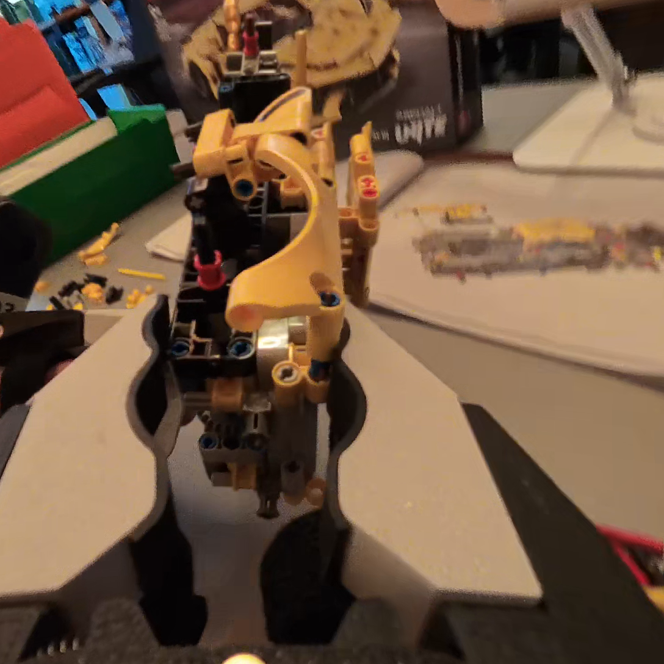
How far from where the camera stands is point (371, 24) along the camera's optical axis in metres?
0.493

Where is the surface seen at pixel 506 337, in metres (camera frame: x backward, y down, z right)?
(-0.308, 0.004, 0.097)

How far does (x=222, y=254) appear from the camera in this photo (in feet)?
0.439

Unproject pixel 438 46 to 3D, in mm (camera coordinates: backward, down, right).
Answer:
(-478, -258, 89)

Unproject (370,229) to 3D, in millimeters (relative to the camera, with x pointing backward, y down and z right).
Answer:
(-137, -28, 8)

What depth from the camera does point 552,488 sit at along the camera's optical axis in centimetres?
8.2

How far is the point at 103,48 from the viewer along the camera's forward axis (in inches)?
139.34

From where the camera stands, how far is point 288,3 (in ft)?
1.700

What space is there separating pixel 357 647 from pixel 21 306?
0.281 metres

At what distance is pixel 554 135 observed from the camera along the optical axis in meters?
0.489

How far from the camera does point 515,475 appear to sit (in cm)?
8.3

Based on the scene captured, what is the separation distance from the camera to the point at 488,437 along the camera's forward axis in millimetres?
90

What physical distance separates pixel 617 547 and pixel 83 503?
0.205 metres

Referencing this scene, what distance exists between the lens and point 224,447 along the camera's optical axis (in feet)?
0.418
